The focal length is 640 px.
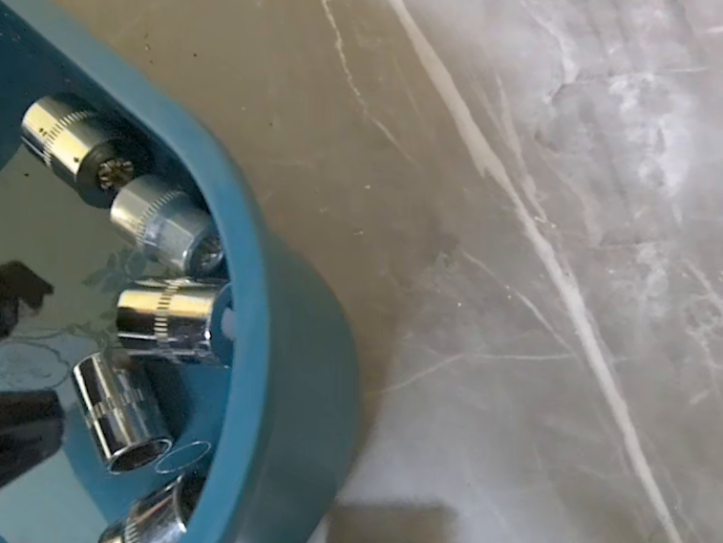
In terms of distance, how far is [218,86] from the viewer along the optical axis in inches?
7.79

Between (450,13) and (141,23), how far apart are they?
0.10 metres

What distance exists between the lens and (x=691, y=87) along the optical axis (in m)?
0.15

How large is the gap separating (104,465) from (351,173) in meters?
0.09

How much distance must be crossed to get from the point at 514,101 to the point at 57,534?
0.515ft

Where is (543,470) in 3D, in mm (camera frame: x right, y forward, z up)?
(42, 139, -42)

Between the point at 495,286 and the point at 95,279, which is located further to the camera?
the point at 95,279

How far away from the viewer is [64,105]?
0.19 meters

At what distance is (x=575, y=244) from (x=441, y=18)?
70mm

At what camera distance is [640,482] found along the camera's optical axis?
131 millimetres

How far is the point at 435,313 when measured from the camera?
0.515 ft

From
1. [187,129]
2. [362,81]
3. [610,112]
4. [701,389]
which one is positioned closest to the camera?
[187,129]

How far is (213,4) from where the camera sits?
0.676ft

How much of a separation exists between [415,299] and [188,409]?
64 mm

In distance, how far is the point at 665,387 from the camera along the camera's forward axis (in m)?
0.13

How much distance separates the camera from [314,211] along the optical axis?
17.6 centimetres

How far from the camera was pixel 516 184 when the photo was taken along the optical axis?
0.516 ft

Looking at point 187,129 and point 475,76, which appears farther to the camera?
point 475,76

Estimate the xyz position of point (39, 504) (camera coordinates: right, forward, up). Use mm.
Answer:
(-82, 183, -58)

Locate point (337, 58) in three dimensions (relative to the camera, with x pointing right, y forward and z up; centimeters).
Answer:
(-0.5, 18.5, 5.4)

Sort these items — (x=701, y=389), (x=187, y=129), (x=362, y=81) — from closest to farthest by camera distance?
1. (x=187, y=129)
2. (x=701, y=389)
3. (x=362, y=81)

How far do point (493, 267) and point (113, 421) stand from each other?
0.322 feet
